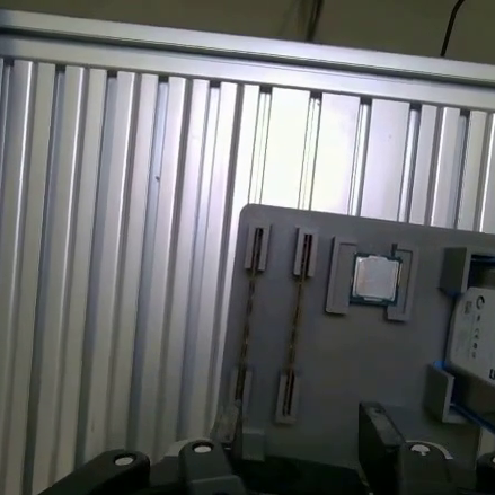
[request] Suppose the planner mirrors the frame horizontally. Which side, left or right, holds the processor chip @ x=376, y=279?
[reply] Left.
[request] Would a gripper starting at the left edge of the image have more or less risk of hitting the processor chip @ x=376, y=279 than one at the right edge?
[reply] Less.
